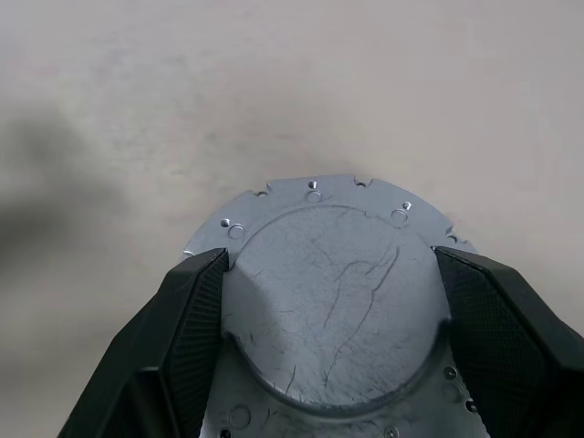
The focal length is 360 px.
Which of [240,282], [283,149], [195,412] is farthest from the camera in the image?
[283,149]

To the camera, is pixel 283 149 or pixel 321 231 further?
pixel 283 149

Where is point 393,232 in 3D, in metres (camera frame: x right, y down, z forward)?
(0.029, 0.004, 0.099)

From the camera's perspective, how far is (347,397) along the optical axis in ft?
0.253

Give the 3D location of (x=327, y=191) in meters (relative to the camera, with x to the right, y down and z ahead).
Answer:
(0.012, -0.008, 0.110)

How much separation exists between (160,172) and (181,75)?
2.57 inches

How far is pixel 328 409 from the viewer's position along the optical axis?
0.076m

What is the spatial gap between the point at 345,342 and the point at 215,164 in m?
0.106

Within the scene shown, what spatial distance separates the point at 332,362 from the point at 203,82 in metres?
0.160

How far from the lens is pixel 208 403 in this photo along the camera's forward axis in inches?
3.19

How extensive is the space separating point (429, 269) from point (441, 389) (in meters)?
0.028

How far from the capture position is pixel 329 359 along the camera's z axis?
8.1 cm

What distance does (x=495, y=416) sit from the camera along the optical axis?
2.70 inches

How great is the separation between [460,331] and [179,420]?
2.44 inches

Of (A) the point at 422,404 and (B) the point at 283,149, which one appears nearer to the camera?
(A) the point at 422,404

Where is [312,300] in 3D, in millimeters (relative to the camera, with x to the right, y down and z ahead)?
(6, 20, 89)

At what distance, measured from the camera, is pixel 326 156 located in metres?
0.164

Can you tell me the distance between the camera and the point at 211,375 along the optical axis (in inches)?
3.13

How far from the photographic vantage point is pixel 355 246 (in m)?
0.097

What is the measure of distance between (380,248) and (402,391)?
0.035m

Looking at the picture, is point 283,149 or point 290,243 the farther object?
point 283,149

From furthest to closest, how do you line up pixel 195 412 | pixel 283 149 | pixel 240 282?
pixel 283 149 > pixel 240 282 > pixel 195 412

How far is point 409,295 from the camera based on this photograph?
0.089 m
